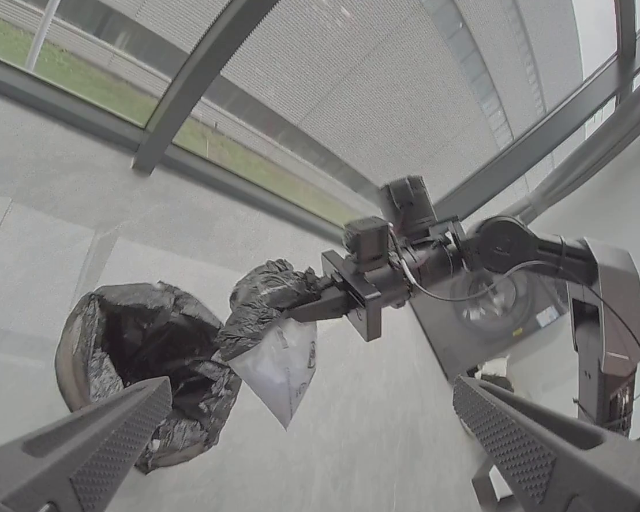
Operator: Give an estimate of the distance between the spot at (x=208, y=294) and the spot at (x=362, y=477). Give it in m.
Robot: About 0.701 m
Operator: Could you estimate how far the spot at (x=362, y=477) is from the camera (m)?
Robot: About 0.776 m
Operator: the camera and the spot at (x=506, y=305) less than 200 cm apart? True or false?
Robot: True
